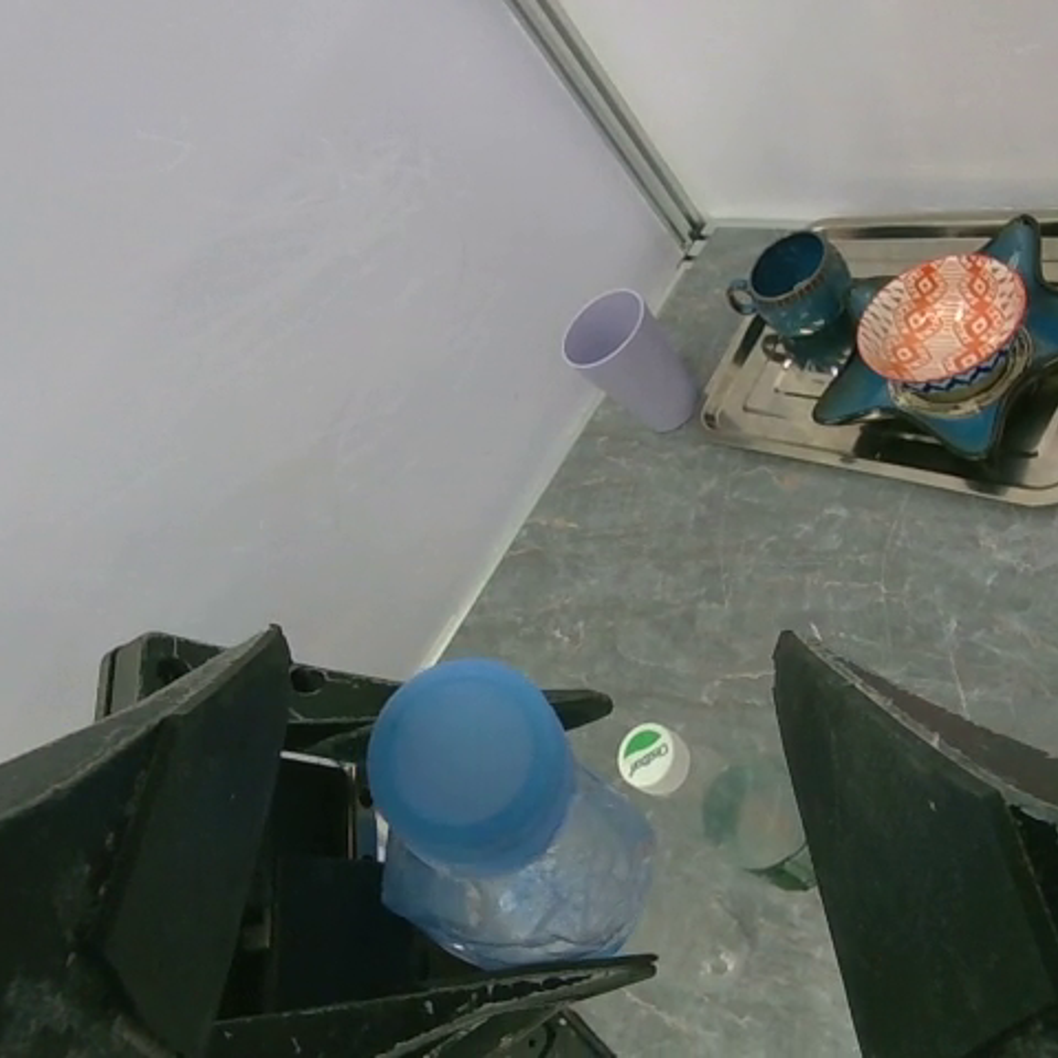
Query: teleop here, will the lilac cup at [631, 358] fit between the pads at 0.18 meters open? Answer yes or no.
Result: yes
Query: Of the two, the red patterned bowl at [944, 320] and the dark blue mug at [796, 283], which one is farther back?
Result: the dark blue mug
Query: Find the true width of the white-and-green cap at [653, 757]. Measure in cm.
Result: 3.4 centimeters
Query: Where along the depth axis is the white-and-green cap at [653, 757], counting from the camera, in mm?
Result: 412 millimeters
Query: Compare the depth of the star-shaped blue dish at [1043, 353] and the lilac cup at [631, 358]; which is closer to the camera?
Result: the star-shaped blue dish
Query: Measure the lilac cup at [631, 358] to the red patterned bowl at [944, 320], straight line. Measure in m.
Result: 0.252 meters
